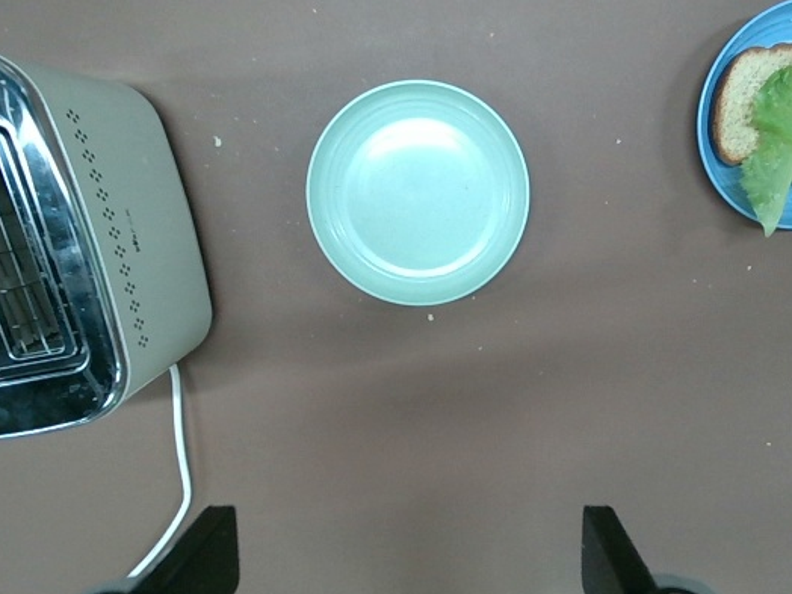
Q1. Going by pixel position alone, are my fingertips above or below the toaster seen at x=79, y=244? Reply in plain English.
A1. The fingertips appear below the toaster seen at x=79, y=244 in the picture.

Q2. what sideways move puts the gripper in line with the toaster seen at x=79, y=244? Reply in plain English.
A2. To line the gripper up with the toaster seen at x=79, y=244, it needs to move 0.226 m left.

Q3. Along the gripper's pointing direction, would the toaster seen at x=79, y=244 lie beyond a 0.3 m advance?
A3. no

